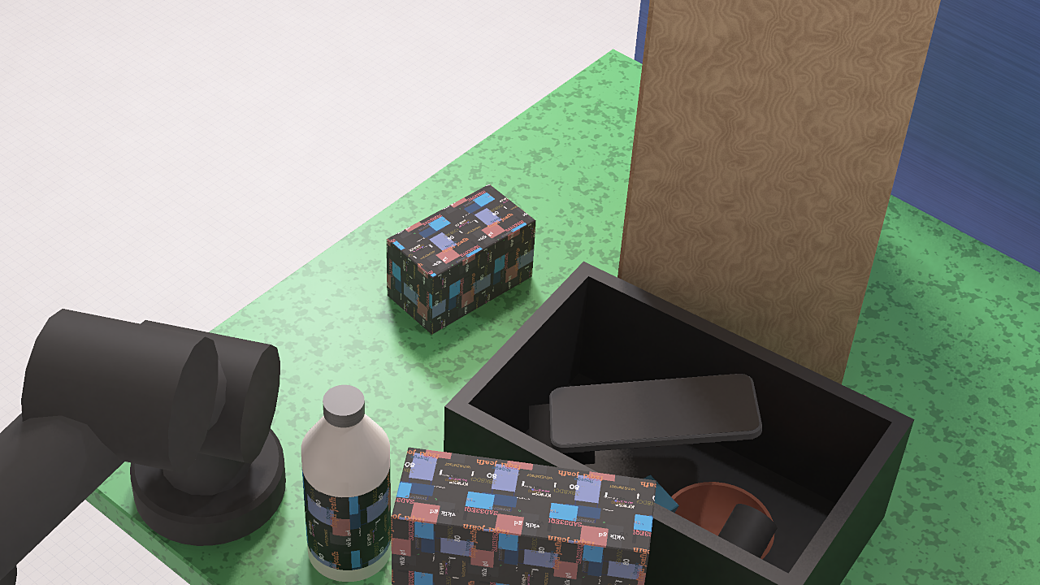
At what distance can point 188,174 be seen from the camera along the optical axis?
9.107 ft

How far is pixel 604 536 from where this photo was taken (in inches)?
43.96

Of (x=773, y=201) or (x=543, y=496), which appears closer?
(x=543, y=496)

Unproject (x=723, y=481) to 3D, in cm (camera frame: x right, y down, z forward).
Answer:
(16.8, 15.6, 141.7)

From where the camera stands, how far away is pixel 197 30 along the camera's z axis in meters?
3.06

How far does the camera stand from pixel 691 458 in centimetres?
143.3

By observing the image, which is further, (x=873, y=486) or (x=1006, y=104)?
(x=1006, y=104)

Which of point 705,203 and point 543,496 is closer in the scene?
point 543,496

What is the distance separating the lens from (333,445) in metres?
1.24

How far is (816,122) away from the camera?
51.47 inches

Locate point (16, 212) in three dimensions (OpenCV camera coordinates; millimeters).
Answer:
(-789, -126, 2692)

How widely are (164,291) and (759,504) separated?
1.42m

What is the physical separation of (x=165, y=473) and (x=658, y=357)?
1.347 feet

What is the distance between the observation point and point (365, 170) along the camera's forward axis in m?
2.80

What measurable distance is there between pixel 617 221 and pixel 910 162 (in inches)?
12.62

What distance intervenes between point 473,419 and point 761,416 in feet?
0.83

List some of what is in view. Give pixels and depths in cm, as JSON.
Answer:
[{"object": "bottle", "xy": [347, 489], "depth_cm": 125.3}]

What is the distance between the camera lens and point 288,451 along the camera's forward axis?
142.3cm
